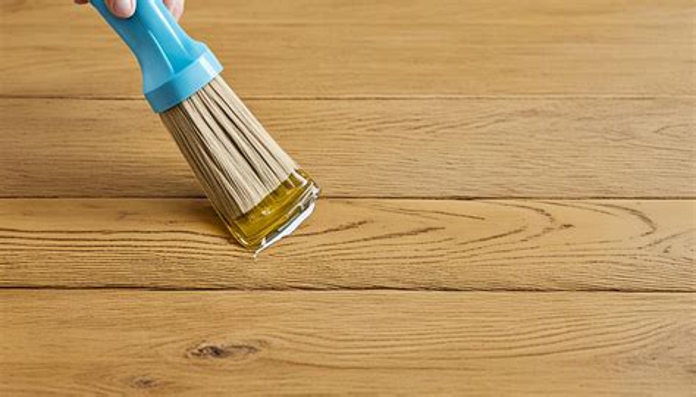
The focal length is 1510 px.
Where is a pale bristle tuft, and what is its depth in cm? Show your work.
Pixel: (228, 149)
Edge pixels: (190, 97), (262, 199)
Size in the image = √((262 - 190)² + (199 - 97)²) = 125 px
Actual size ≈ 5.0 cm
Depth = focal length · actual size / size in the image = 1510 · 5.0 / 125 = 60.4 cm
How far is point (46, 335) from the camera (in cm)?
58.4
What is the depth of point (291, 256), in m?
0.610
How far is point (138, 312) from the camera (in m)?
0.591
